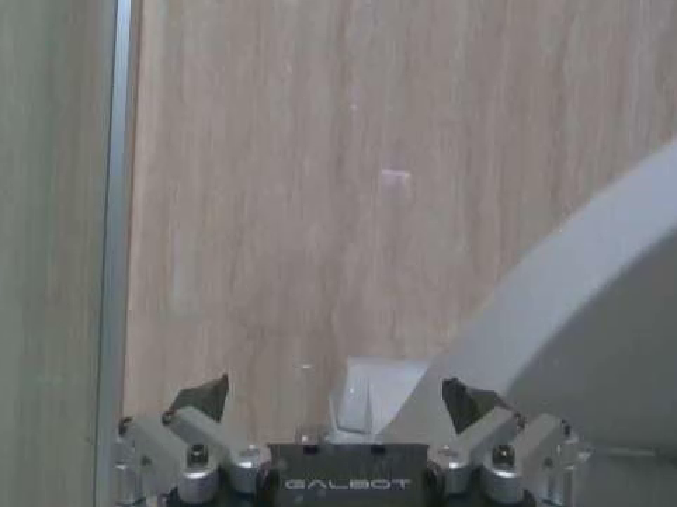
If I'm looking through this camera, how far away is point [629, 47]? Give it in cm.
Approximately 85.2 centimeters
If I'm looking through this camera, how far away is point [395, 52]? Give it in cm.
Approximately 81.0 centimeters
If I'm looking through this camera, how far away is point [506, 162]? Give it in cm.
Approximately 83.9 centimeters
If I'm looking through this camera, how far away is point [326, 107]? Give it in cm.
Approximately 80.2 centimeters
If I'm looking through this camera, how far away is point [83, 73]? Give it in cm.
Approximately 66.4 centimeters
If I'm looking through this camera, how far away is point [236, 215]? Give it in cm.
Approximately 79.0 centimeters
